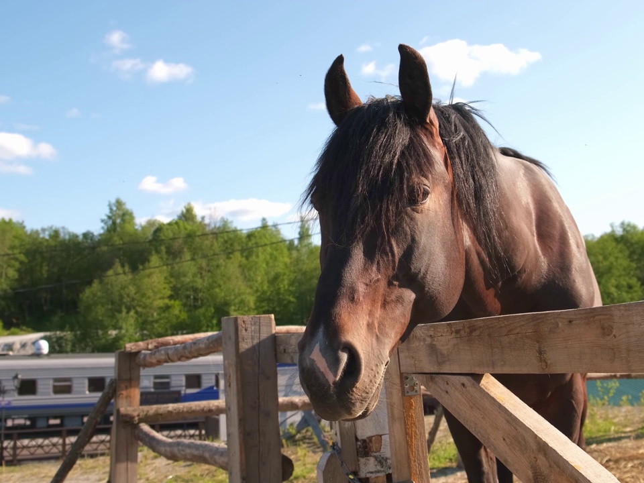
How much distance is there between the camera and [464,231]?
7.24ft

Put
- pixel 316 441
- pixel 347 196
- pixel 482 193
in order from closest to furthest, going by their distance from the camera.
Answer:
pixel 347 196, pixel 482 193, pixel 316 441

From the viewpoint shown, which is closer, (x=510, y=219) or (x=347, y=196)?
(x=347, y=196)

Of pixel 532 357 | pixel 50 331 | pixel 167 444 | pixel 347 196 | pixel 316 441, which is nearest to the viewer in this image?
pixel 532 357

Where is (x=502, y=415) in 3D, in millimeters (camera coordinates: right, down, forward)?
(495, 477, 1596)

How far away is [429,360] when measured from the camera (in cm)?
198

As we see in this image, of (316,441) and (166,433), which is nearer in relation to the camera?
(316,441)

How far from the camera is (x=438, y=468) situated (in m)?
6.85

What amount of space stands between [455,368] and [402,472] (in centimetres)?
59

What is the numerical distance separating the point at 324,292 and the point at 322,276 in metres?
0.09

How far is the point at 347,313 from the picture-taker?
1.59 metres

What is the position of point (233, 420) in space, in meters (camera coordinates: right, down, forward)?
(-0.47, 0.95, 3.11)

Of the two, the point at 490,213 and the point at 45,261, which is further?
the point at 45,261

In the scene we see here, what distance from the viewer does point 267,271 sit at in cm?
4865

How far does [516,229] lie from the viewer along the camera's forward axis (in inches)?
99.5

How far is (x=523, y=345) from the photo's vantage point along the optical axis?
4.93 ft

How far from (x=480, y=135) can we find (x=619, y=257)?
42194 mm

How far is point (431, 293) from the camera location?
1913 millimetres

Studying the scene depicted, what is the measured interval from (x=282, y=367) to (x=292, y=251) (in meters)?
28.0

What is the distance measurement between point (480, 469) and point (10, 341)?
154ft

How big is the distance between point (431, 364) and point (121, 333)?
46.3 metres

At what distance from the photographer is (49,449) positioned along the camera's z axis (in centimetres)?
1664

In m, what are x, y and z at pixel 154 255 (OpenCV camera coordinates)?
(-15.53, 1.34, 54.70)
